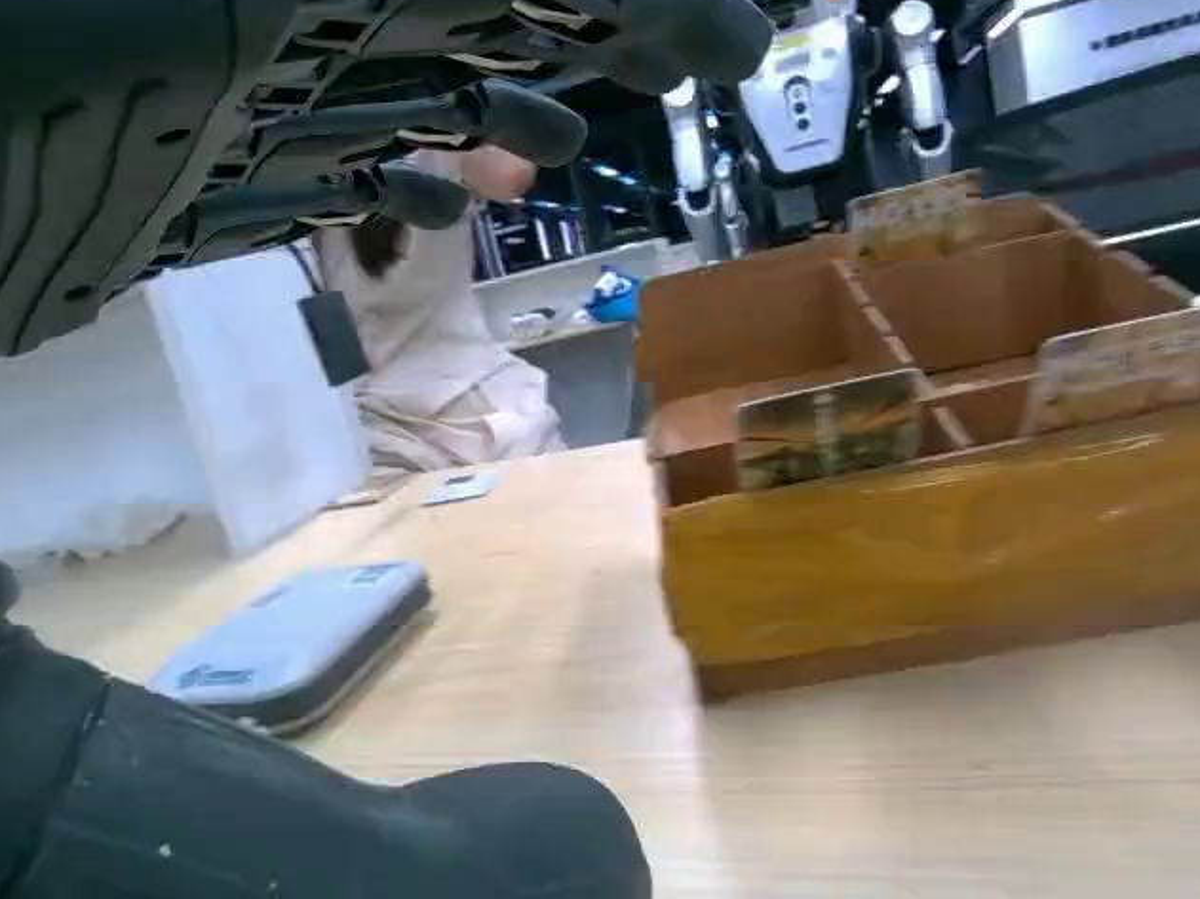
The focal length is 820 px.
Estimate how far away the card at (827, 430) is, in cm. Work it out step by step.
True span ~ 5.7 cm
Endpoints: (736, 449), (919, 413)
Span in pixels = sqrt((919 - 736)**2 + (449 - 413)**2) = 187 px
Distance = focal length * true span / span in pixels = 820 * 5.7 / 187 = 25.0 cm
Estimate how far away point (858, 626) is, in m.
0.276
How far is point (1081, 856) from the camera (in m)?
0.190
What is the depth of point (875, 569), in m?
0.269
